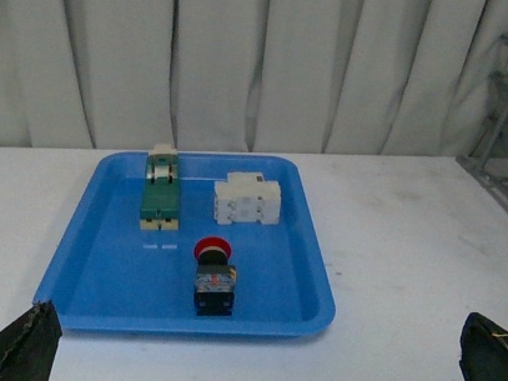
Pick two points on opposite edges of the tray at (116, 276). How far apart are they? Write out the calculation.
True size ≈ 26.5 cm
Opposite edges: (61, 240), (319, 247)
Apparent size = √((319 − 61)² + (247 − 240)²) = 258 px
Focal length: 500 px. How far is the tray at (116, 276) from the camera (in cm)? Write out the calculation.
Distance = focal length × true size / apparent size = 500 × 26.5 / 258 = 51.4 cm
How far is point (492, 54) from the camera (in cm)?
66.4
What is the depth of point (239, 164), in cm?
69.2
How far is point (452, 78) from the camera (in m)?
0.681
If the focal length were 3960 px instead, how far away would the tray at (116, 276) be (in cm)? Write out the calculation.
Distance = focal length × true size / apparent size = 3960 × 26.5 / 258 = 406.7 cm
